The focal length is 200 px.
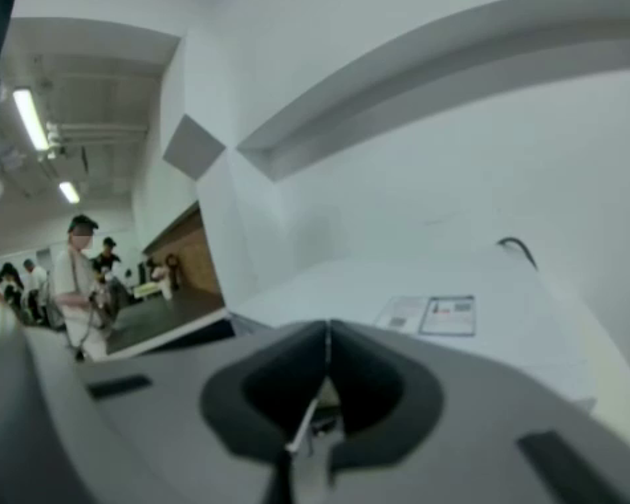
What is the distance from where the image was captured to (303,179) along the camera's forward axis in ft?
2.393

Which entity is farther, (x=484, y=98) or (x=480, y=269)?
(x=484, y=98)

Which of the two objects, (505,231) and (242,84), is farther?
(242,84)

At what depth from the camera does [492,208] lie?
0.389 m

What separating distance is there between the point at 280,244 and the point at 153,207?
2.325m

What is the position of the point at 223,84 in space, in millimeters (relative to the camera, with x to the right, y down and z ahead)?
(-410, -708, 647)

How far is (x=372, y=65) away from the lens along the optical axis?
0.365 m

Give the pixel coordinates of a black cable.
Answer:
(523, 247)

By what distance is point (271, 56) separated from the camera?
0.468m

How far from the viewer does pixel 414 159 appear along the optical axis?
0.476 m

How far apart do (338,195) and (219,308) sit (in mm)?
1103

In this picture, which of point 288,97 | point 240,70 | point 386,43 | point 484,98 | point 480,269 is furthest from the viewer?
point 240,70

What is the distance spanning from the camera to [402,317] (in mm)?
188

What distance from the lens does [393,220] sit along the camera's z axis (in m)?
0.563

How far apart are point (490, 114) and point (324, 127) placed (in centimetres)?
51.0

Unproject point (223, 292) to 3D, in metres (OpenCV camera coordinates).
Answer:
(-0.473, 0.216, 0.999)

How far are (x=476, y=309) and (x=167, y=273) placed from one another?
2220 millimetres

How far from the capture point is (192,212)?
1.446 metres
